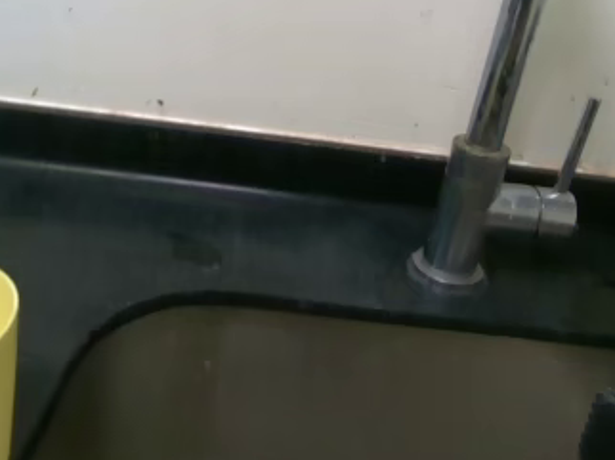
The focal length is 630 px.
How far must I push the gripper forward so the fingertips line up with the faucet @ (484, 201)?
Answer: Approx. 27.8 cm.
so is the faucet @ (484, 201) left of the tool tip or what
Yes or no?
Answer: no
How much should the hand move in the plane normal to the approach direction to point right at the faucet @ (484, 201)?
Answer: 12.5 cm to the right, 12.1 cm down.
